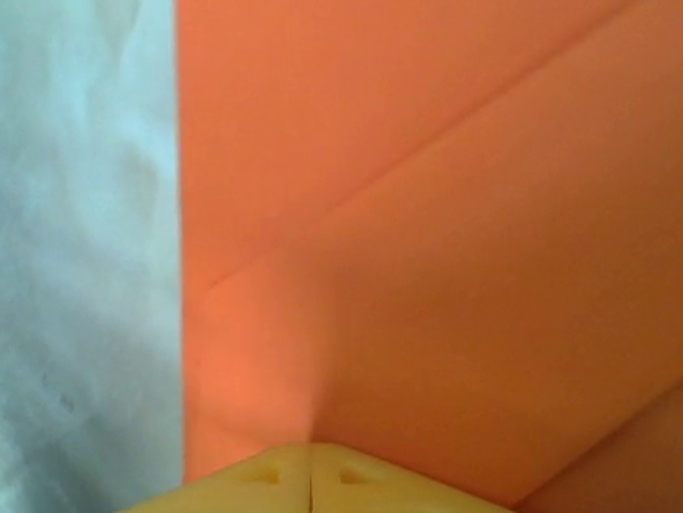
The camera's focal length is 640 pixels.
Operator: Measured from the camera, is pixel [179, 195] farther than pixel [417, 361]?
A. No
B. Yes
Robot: B
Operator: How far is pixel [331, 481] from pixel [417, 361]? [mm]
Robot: 18 millimeters.
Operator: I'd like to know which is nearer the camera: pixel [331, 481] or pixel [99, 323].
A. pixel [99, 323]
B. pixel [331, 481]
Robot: B
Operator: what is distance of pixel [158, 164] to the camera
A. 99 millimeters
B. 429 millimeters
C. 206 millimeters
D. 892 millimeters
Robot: A
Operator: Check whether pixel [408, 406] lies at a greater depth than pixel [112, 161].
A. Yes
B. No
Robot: B
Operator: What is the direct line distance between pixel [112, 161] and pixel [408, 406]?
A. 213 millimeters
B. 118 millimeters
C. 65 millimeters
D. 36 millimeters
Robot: C
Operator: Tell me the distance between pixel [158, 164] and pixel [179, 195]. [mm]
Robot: 7 millimeters.
